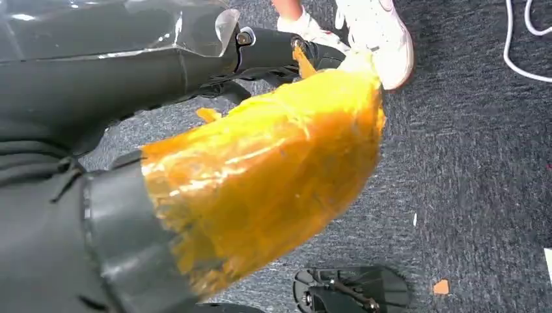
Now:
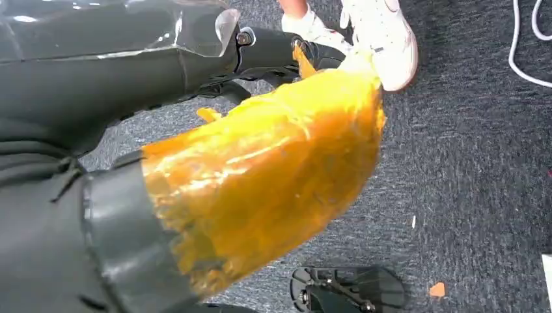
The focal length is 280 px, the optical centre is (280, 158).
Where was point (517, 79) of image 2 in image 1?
[512, 75]
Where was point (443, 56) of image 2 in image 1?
[438, 54]
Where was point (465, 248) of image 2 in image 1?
[468, 245]
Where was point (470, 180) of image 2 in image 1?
[470, 176]
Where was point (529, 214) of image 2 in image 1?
[530, 208]
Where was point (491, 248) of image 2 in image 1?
[493, 243]
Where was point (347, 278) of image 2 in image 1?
[350, 278]
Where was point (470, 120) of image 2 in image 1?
[467, 116]
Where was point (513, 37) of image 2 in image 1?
[507, 33]
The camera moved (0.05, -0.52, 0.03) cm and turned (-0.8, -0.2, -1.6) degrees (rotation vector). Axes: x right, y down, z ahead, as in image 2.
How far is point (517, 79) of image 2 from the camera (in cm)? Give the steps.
Same point in image 1: (512, 75)
Lens distortion: small
With the camera's turn undone = (512, 75) rotated by (0.8, 0.2, 1.6) degrees = (517, 77)
Disparity in y = 77 - 79 = -2 px, too small to triangulate
Estimated depth ≈ 56.7 cm
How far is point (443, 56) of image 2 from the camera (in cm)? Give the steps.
Same point in image 1: (438, 54)
Lens distortion: small
With the camera's turn undone = (438, 54) rotated by (0.8, 0.2, 1.6) degrees = (443, 54)
Disparity in y = 54 - 56 = -2 px, too small to triangulate
Estimated depth ≈ 63.9 cm
